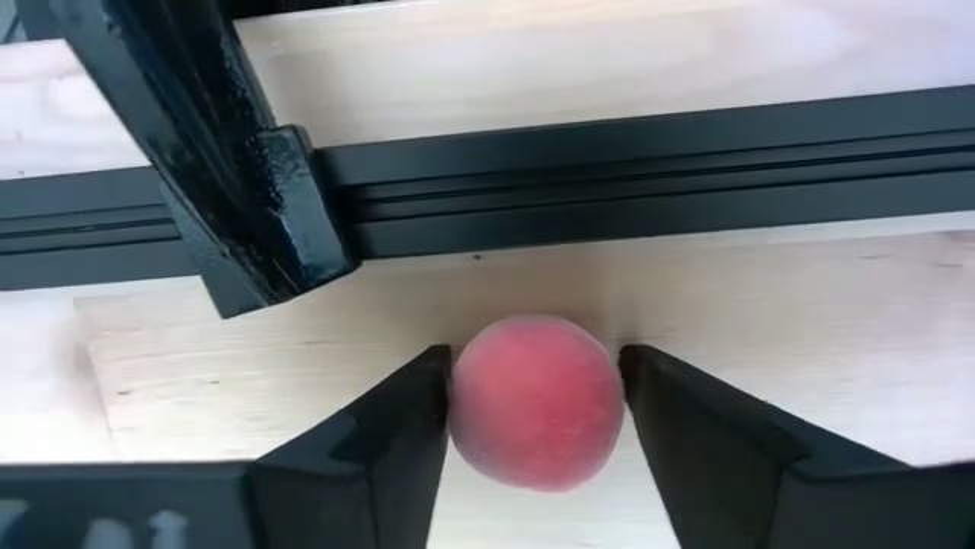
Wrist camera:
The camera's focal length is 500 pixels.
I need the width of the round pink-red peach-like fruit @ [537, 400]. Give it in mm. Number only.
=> 33
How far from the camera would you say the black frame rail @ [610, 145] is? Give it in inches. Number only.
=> 3.6
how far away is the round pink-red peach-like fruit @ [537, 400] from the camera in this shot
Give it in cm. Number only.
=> 8.6
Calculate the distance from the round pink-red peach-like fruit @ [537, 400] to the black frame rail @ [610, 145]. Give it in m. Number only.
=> 0.048
